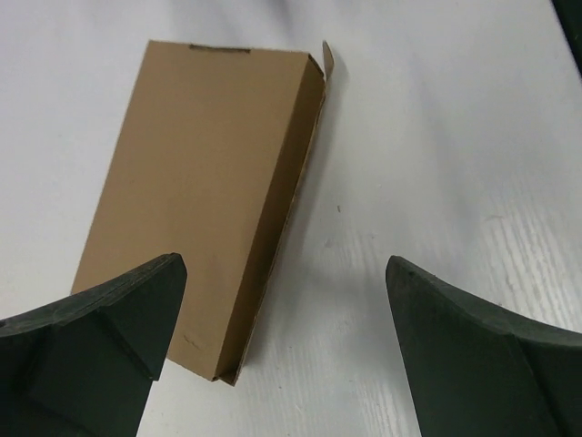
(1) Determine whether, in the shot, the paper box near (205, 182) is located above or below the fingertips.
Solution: above
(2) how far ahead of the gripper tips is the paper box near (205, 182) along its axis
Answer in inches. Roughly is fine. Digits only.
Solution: 3
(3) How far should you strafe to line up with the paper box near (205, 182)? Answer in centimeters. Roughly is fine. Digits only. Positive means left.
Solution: 5
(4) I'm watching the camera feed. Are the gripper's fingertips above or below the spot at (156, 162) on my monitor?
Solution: below
